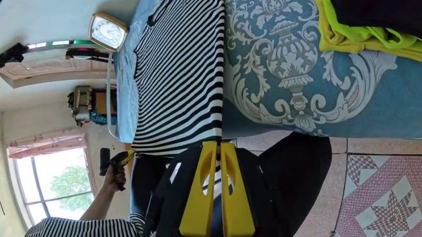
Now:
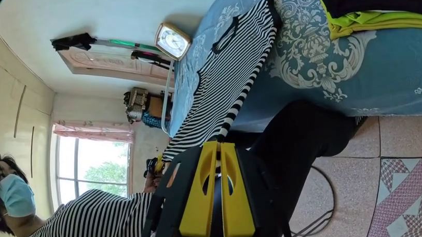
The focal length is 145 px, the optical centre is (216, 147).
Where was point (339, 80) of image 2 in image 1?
[324, 122]
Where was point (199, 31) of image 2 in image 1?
[135, 16]
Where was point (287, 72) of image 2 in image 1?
[242, 96]
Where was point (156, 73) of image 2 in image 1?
[97, 67]
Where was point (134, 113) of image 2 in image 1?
[81, 115]
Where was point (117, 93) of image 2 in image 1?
[61, 96]
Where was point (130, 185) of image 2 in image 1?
[95, 191]
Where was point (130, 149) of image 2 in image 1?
[85, 154]
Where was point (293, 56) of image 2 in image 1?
[252, 68]
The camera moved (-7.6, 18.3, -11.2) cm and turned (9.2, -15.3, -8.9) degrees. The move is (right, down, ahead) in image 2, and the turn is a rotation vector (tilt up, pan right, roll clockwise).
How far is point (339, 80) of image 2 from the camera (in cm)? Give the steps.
In image 1: (324, 122)
Lens distortion: too large to triangulate
Depth ~ 26.1 cm
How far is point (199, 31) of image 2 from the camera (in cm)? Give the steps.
In image 1: (135, 16)
Lens distortion: too large to triangulate
Depth ~ 125.8 cm
